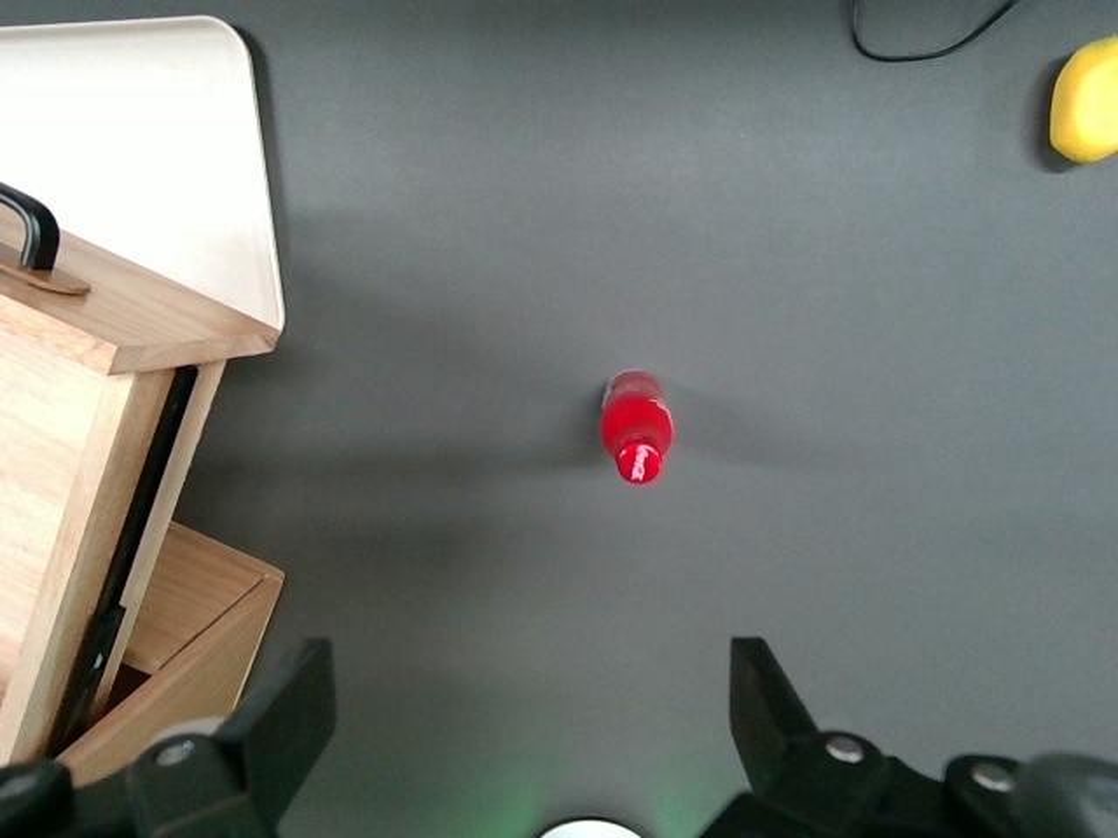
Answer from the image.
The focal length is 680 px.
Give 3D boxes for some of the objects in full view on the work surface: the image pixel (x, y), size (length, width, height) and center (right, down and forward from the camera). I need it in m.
1. red bottle: [636, 423], [0.047, 0.042, 0.190], [0.055, -0.005, 0.497] m

